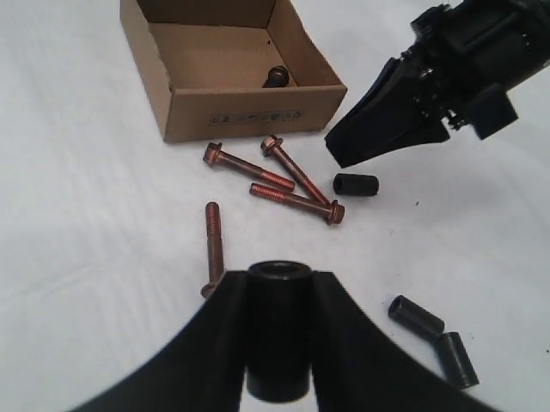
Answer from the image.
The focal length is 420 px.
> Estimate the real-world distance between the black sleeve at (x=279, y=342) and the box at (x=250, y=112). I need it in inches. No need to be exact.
roughly 10 inches
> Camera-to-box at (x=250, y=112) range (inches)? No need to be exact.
roughly 13 inches
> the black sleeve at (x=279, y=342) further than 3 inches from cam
yes
